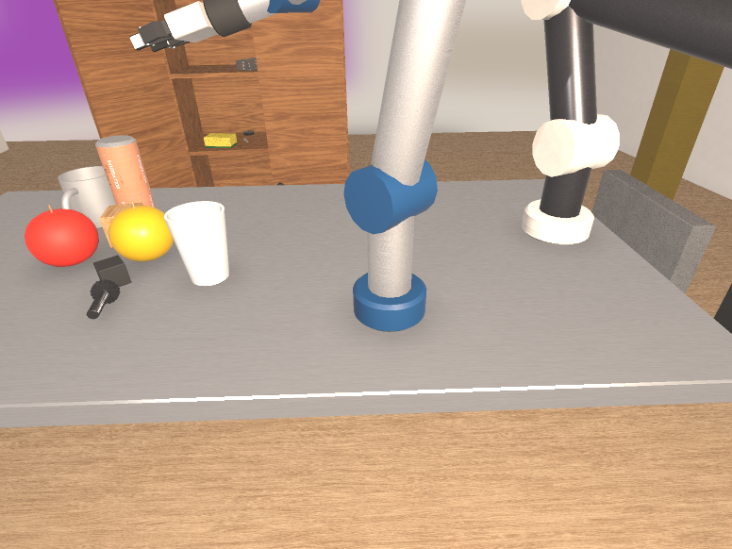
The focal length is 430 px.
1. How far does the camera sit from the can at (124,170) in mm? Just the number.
627
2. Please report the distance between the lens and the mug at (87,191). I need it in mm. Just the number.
653
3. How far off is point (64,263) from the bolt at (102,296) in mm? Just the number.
125
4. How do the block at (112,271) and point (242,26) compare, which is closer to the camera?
block at (112,271)
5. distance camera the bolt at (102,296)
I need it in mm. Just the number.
483
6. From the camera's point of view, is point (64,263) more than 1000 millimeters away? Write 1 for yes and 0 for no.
0
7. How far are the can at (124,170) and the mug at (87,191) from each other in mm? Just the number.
81
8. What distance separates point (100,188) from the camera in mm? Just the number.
661
